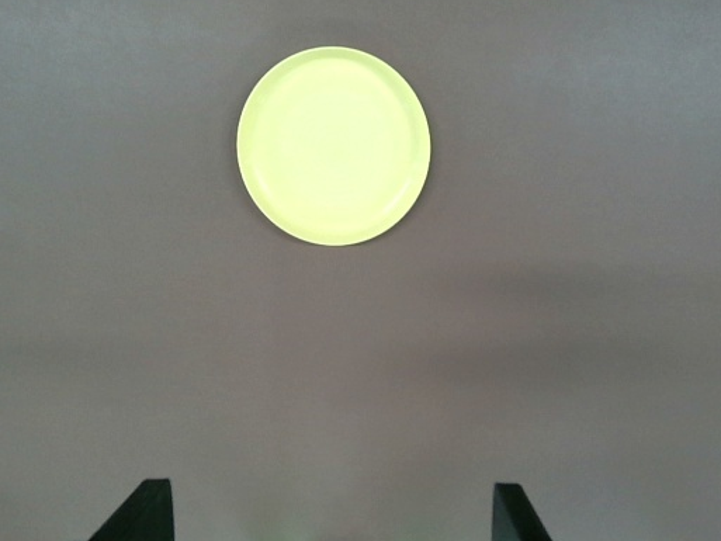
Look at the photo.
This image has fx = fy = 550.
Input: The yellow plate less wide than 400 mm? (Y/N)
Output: Y
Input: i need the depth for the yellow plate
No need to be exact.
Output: About 526 mm
